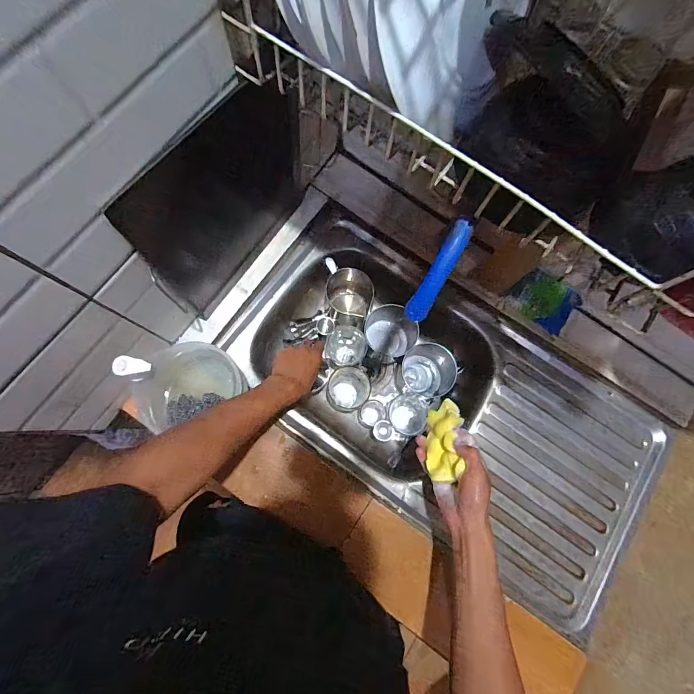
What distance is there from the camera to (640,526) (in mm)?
589

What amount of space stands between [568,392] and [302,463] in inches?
19.44

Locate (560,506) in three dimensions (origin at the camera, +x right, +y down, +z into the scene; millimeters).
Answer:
(361, 269, 590)

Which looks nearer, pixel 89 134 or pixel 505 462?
pixel 89 134

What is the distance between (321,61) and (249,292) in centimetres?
38.8

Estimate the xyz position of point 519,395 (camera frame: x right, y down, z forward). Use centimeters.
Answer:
(31.2, 8.9, 63.4)

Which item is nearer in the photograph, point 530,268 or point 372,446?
point 530,268

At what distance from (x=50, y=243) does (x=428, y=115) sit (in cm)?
34.8

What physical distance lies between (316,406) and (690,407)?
666 mm

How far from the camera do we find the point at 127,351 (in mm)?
488

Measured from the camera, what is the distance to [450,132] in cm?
33.2

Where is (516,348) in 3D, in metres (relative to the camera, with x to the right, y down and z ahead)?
(0.315, 0.003, 0.650)

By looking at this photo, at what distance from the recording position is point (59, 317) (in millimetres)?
357

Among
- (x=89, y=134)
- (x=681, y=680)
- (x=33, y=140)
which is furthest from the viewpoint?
(x=681, y=680)

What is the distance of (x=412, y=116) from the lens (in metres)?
0.30

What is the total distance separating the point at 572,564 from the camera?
569 mm

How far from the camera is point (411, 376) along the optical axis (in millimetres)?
745

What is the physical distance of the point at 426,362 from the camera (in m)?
0.75

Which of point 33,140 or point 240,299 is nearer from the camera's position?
point 33,140

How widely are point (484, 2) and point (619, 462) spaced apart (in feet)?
2.28

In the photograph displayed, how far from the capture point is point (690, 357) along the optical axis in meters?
0.69

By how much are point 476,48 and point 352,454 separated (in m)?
0.54

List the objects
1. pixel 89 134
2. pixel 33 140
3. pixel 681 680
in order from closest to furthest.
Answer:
pixel 33 140 → pixel 89 134 → pixel 681 680
